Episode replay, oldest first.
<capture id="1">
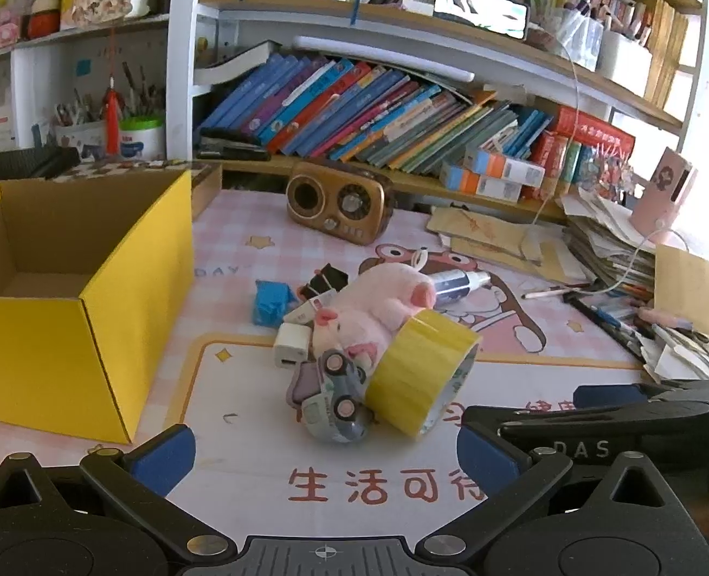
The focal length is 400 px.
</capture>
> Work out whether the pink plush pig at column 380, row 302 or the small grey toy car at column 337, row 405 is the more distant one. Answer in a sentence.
The pink plush pig is the more distant one.
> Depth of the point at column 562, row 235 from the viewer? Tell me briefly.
Roughly 67.6 centimetres from the viewpoint.
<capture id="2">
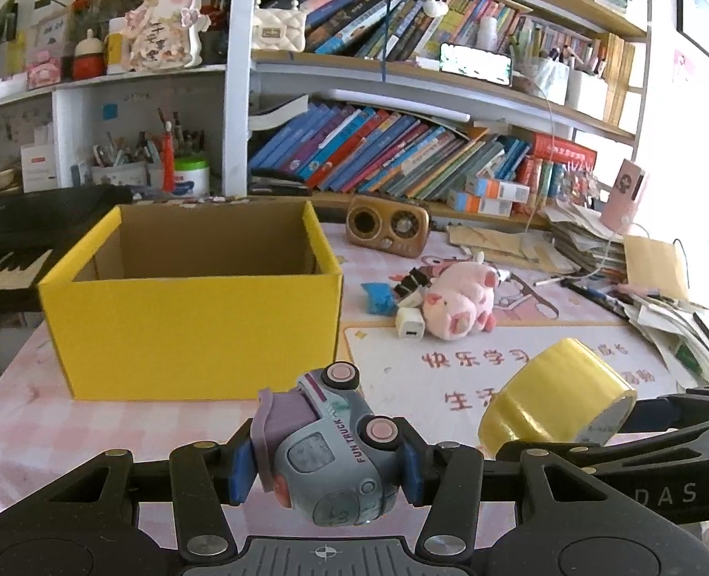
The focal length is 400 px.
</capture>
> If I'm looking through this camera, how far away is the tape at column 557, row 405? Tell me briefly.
15.6 centimetres.
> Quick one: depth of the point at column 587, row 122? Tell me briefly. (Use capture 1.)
Approximately 67.8 centimetres.
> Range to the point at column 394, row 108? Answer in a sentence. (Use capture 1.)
It's about 65.6 centimetres away.
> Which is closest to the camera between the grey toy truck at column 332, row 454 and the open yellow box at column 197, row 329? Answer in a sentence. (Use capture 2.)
The grey toy truck is nearer.
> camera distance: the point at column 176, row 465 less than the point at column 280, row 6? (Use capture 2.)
yes
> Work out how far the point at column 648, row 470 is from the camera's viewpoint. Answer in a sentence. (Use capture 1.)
Its depth is about 7.1 centimetres.
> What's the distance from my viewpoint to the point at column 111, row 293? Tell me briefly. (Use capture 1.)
19.4 centimetres from the camera.
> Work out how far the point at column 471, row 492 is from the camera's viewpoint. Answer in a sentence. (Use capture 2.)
The depth is 7.3 centimetres.
